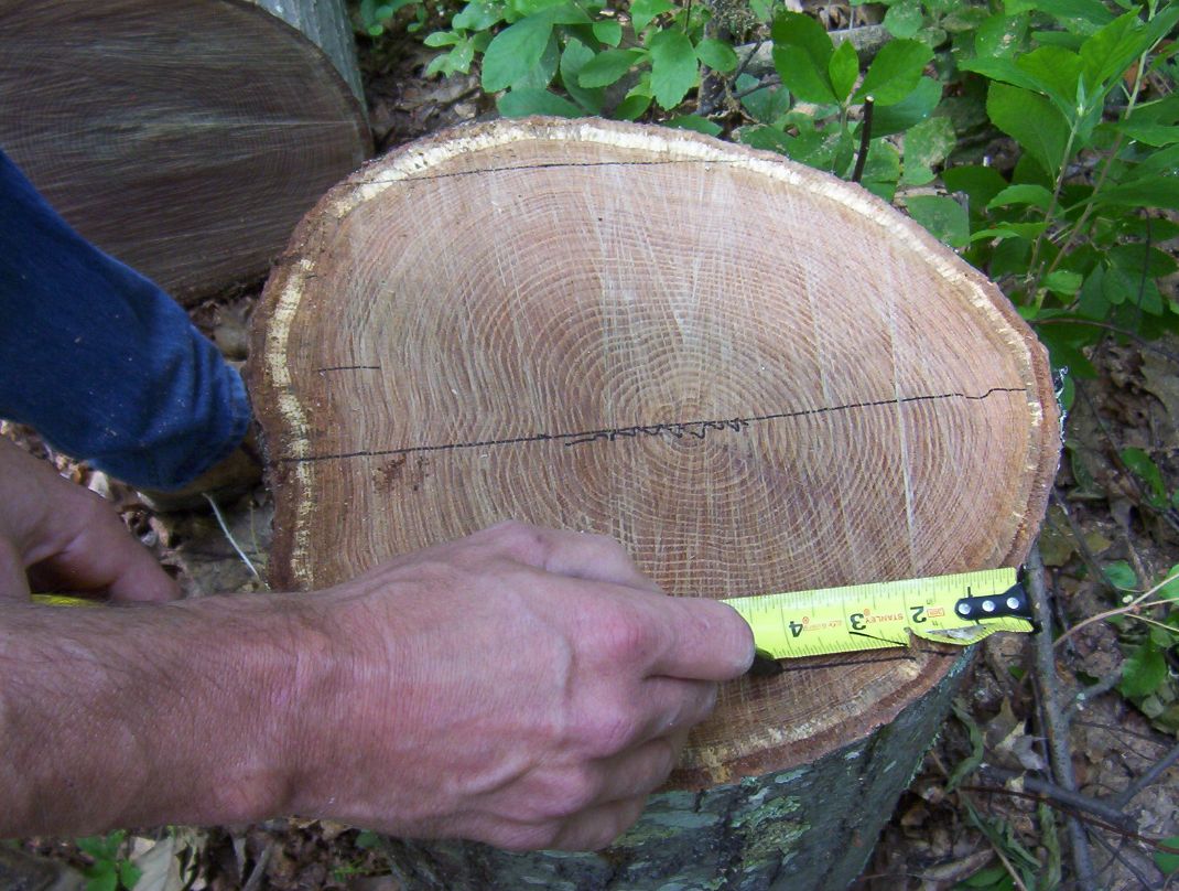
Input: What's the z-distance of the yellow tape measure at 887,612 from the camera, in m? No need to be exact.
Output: 0.54 m, roughly.
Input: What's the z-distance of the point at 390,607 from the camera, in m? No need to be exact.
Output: 0.47 m, roughly.
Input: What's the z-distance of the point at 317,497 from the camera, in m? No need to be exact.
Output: 0.57 m, roughly.
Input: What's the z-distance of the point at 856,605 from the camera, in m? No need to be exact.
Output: 0.54 m, roughly.
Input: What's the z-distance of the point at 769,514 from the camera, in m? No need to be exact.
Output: 0.57 m, roughly.
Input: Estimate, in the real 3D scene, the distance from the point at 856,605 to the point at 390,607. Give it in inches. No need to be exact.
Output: Estimated: 8 in.
